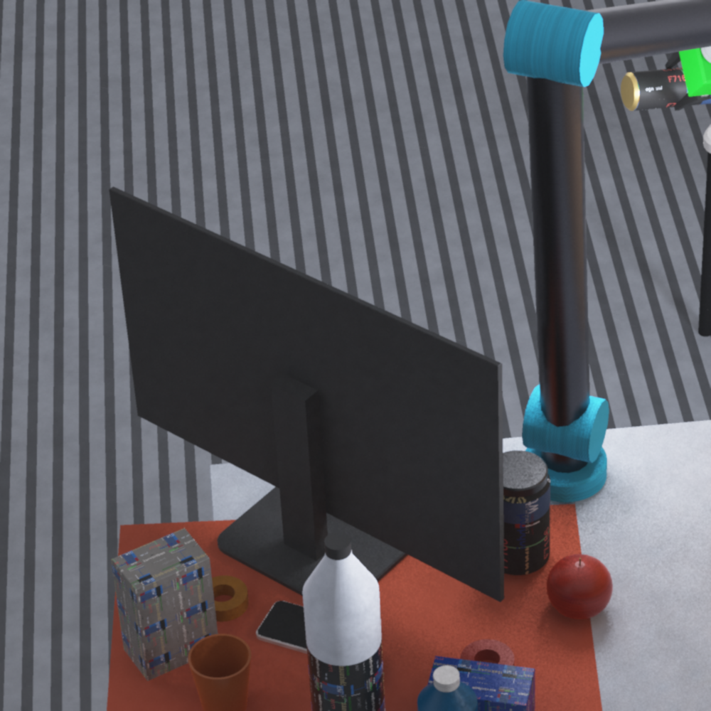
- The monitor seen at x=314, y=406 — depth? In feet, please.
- Roughly 10.3 ft from the viewpoint.
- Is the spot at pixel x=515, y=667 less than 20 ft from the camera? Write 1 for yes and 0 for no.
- 1
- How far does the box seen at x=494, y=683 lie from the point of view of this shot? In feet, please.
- About 9.9 ft.
